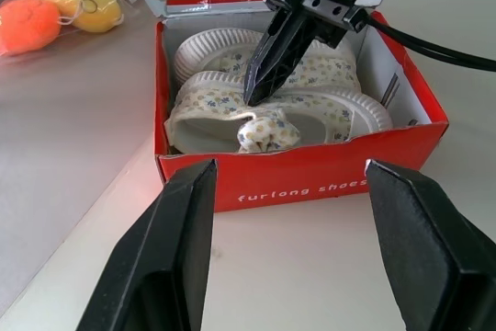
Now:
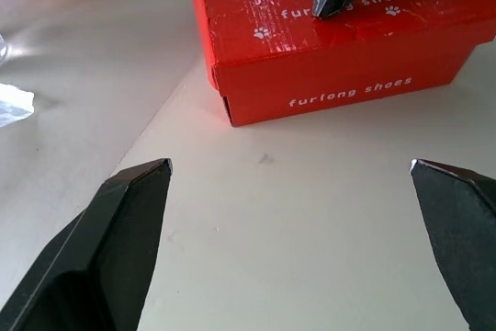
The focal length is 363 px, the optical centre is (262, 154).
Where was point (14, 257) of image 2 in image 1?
out of view
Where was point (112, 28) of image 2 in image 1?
[53, 107]
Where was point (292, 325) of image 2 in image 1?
out of view
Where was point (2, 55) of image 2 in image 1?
out of view
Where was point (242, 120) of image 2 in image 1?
hidden
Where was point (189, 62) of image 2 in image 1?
[134, 146]
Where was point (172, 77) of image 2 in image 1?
[114, 162]
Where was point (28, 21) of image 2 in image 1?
out of view
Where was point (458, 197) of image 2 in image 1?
on the gripper
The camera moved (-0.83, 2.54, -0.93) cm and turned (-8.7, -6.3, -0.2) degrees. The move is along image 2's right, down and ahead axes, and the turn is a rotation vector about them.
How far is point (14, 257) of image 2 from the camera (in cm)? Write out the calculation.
Same point in image 1: out of view, so can't triangulate
Depth ≈ 23.3 cm
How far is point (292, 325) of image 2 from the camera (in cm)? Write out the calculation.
Same point in image 1: out of view, so can't triangulate
Depth ≈ 21.1 cm
